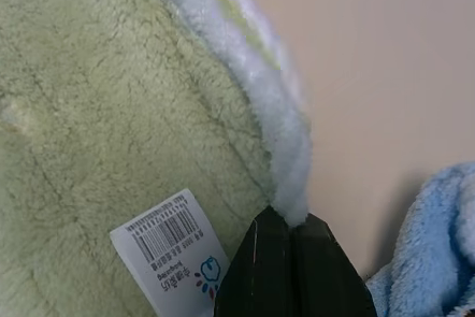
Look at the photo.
Measure the straight-line distance from the blue cloth near [472, 298] to the white barcode tag near [170, 253]. (in inches) Number only.
=> 3.5
Let's figure out how wide the white barcode tag near [170, 253] is. (in inches) Number only.
=> 1.0
Work out how far the blue cloth near [472, 298] is from the camera's viewpoint. (in inches) Number only.
=> 4.8
